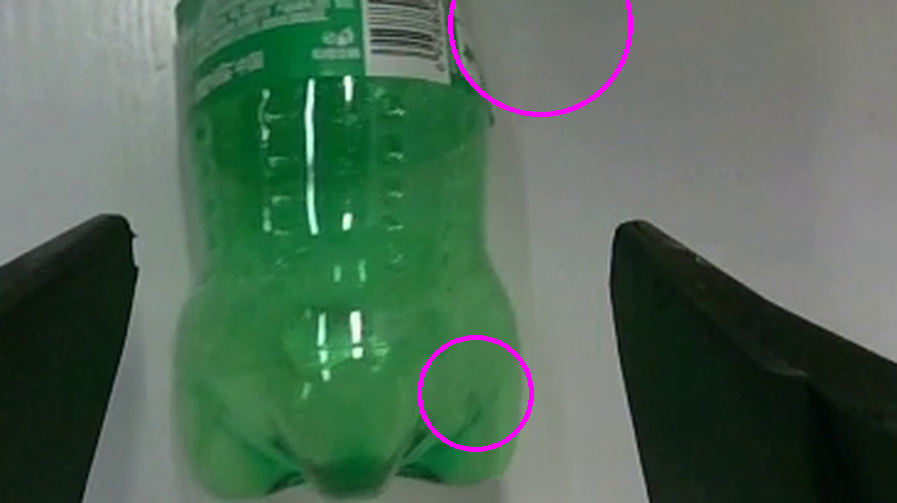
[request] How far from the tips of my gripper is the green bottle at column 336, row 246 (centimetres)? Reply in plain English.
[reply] That's about 1.1 cm.
